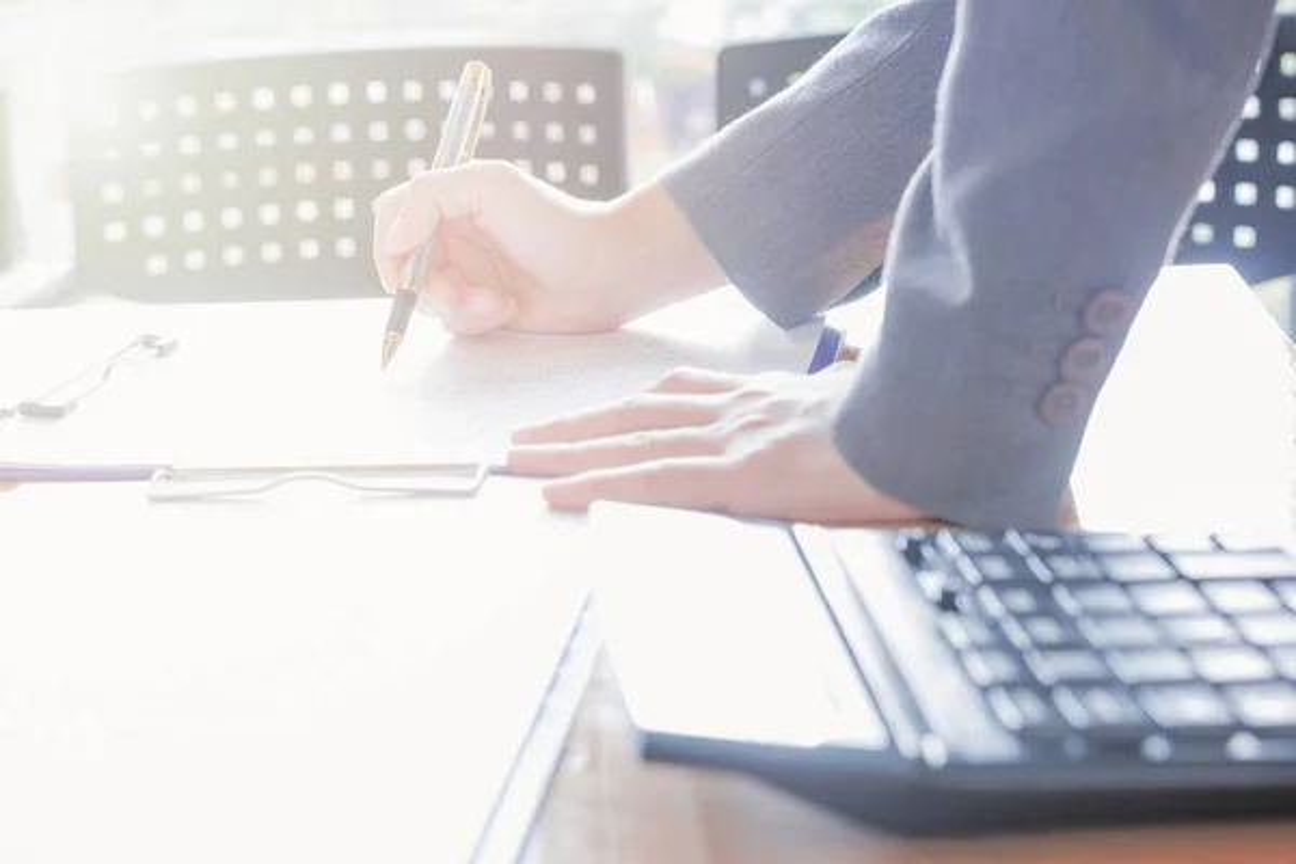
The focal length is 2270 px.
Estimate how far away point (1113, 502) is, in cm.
75.6
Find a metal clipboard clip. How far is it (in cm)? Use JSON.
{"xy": [320, 476], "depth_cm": 78.3}
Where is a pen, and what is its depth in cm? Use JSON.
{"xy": [443, 158], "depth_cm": 100.7}
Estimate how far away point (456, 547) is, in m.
0.721
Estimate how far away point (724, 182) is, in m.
0.954
